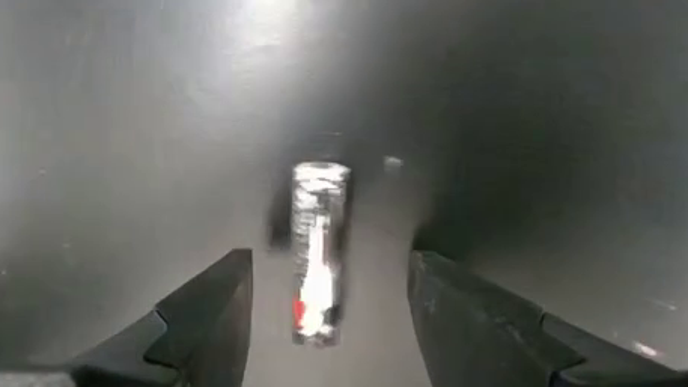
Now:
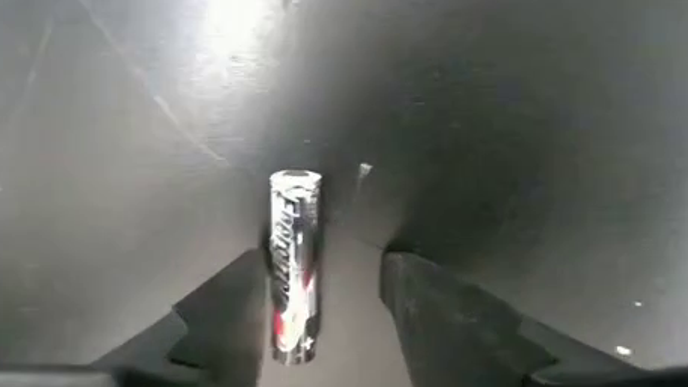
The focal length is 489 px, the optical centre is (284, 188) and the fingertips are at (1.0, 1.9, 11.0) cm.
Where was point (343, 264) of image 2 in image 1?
[368, 254]
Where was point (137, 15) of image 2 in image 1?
[173, 9]
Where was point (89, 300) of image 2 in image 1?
[119, 278]
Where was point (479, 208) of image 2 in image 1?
[505, 205]
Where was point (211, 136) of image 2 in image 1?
[239, 126]
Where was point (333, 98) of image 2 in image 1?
[357, 93]
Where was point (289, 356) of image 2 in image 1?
[311, 340]
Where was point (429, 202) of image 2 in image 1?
[452, 196]
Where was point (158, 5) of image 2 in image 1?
out of view
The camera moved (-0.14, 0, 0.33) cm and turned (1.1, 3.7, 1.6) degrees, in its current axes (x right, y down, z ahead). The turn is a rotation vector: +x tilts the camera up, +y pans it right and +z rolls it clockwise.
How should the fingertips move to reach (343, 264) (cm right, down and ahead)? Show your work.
Same point in image 1: (368, 254)
Lens distortion: small
Without the rotation = (368, 254) rotated by (-1.1, -3.7, -1.6) degrees = (338, 261)
Disparity in x = 338 − 343 = -5 px, too small to triangulate
Estimated depth ≈ 10.3 cm
Right of the camera = (x − centre x) × depth / focal length = (343 − 284) × 10.3 / 489 = 1.2 cm
Down from the camera = (y − centre y) × depth / focal length = (264 − 188) × 10.3 / 489 = 1.6 cm
Offset = (right, down, depth) − fingertips = (1.2, 1.6, 10.3) − (1.0, 1.9, 11.0) = (0.2, -0.3, -0.7) cm
If I closed now, would that point be between the fingertips? yes
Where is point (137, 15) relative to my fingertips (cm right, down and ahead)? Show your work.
Same point in image 1: (173, 9)
Lens distortion: small
Without the rotation = (173, 9) rotated by (-1.1, -3.7, -1.6) degrees = (135, 20)
Disparity in y = 20 − 15 = 5 px, too small to triangulate
Estimated depth ≈ 9.5 cm
Right of the camera = (x − centre x) × depth / focal length = (137 − 284) × 9.5 / 489 = -2.9 cm
Down from the camera = (y − centre y) × depth / focal length = (15 − 188) × 9.5 / 489 = -3.4 cm
Offset = (right, down, depth) − fingertips = (-2.9, -3.4, 9.5) − (1.0, 1.9, 11.0) = (-3.9, -5.3, -1.5) cm
If I closed now, would that point be between the fingertips? no
